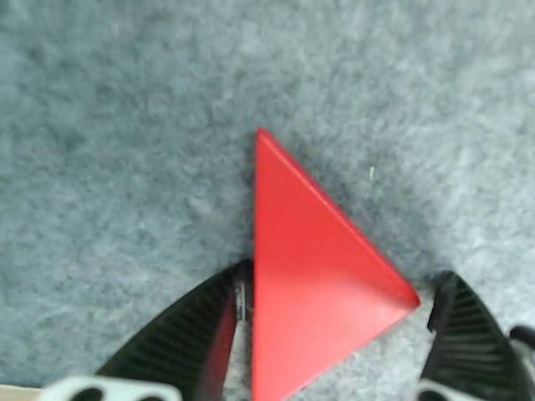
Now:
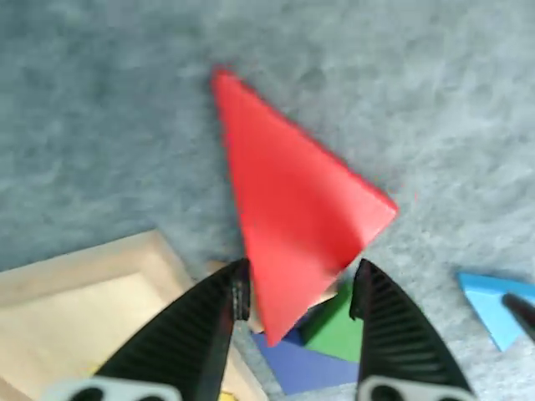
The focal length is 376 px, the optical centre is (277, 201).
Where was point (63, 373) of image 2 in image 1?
out of view
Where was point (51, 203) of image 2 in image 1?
[100, 334]
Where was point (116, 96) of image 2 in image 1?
[209, 267]
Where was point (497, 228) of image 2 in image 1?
out of view
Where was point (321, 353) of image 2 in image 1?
out of view
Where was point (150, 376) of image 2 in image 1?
on the gripper
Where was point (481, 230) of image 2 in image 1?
out of view
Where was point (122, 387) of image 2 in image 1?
on the gripper
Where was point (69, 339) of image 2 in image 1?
out of view
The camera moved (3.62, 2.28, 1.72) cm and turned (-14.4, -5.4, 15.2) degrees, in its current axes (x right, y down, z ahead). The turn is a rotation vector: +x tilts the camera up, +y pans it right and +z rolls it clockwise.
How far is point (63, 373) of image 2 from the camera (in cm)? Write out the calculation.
In image 1: out of view, so can't triangulate
Estimated depth ≈ 17.5 cm
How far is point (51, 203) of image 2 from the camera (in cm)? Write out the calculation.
In image 1: (100, 334)
Lens distortion: small
Without the rotation = (100, 334) rotated by (14.4, 5.4, -15.2) degrees = (176, 265)
Shift in x = 176 - 51 = 125 px
Pixels from centre = 176 - 277 = -101 px
Depth = (focal length × move right - pixels from centre × move ahead) / shift = (376 × 3.62 - (-101) × 1.72) / 125 = (1361.12 - (-173.72)) / 125 = 1534.84 / 125 = 12.3 cm
